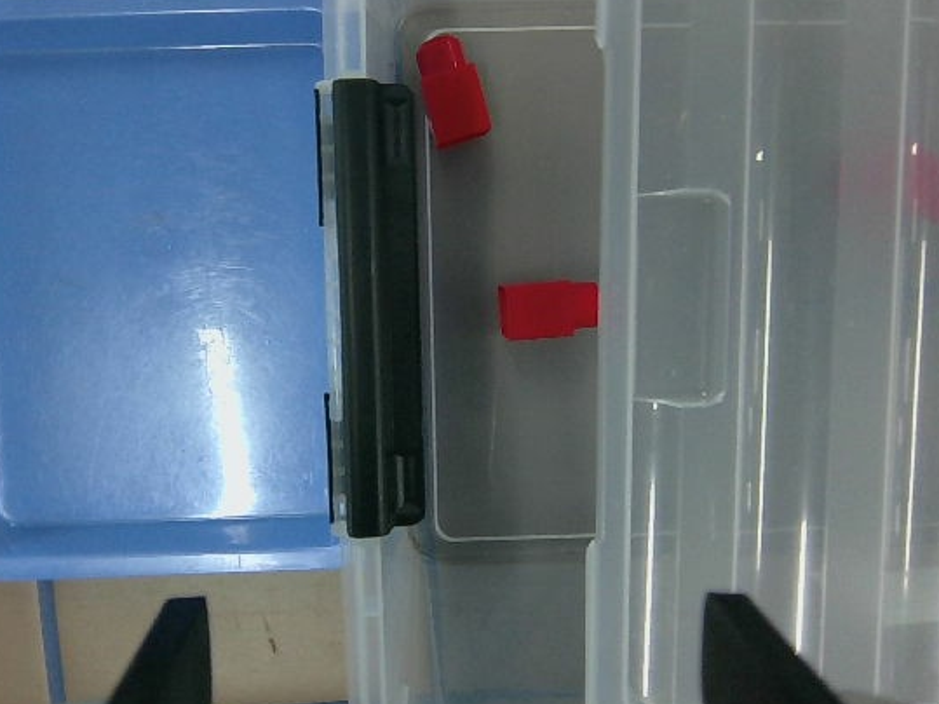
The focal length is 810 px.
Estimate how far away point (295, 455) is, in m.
0.488
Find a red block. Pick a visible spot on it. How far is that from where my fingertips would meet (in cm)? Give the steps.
Where the fingertips would meet: pixel (460, 602), depth: about 16.0 cm
Red block: pixel (542, 309), depth: about 44.7 cm
Forward = object depth - fingertip depth = 44.7 - 16.0 = 28.7 cm
Right of the fingertips: about 6.7 cm
Down from the fingertips: about -5.8 cm
Distance = sqrt(forward^2 + right^2 + down^2) = sqrt(28.7^2 + 6.7^2 + (-5.8)^2) = 30.0 cm
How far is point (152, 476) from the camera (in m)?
0.488
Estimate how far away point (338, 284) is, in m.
0.313
